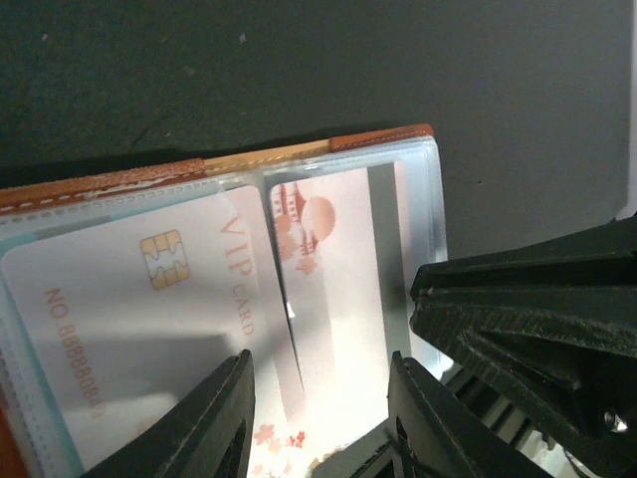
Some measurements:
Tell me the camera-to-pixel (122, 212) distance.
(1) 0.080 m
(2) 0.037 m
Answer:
1
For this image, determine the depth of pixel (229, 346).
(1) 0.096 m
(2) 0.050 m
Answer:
1
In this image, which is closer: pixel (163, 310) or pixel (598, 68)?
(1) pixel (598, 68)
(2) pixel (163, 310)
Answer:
2
